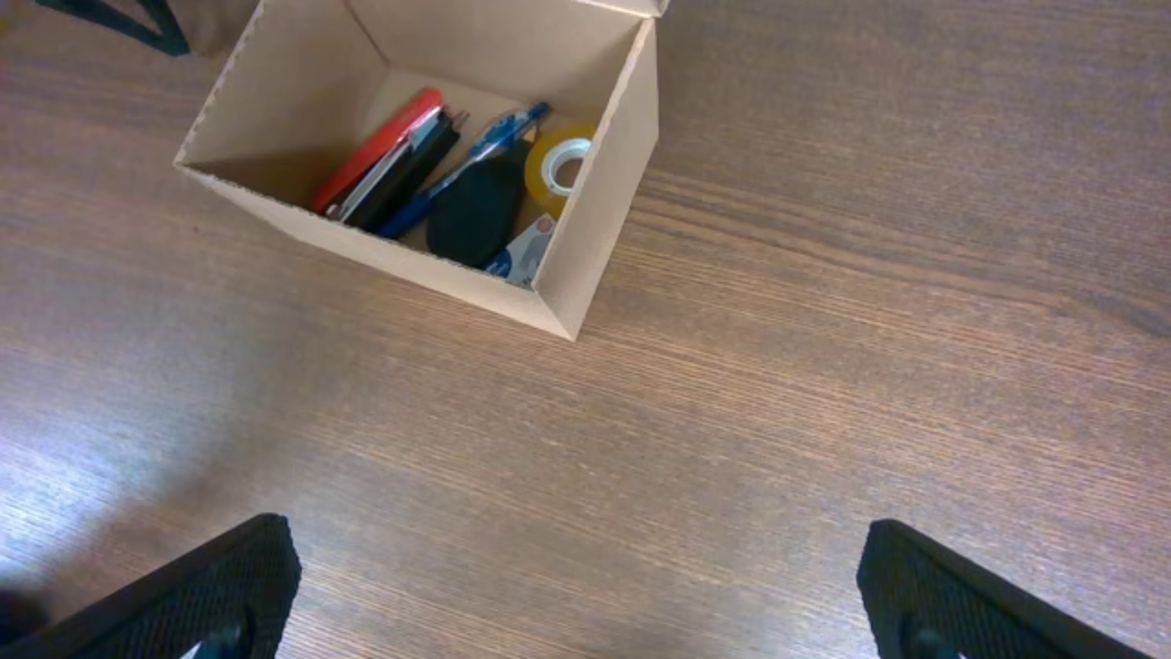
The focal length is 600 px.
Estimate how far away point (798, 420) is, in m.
0.309
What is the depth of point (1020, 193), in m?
0.317
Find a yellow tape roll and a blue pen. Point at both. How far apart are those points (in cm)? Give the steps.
Yellow tape roll: at (562, 147), depth: about 34.0 cm
Blue pen: at (502, 136), depth: about 35.5 cm
Offset across the image: about 3.8 cm
Depth offset = 35.5 - 34.0 = 1.5 cm
Distance = sqrt(offset across the image^2 + depth offset^2) = sqrt(3.8^2 + 1.5^2) = 4.1 cm
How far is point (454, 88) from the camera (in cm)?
38.3
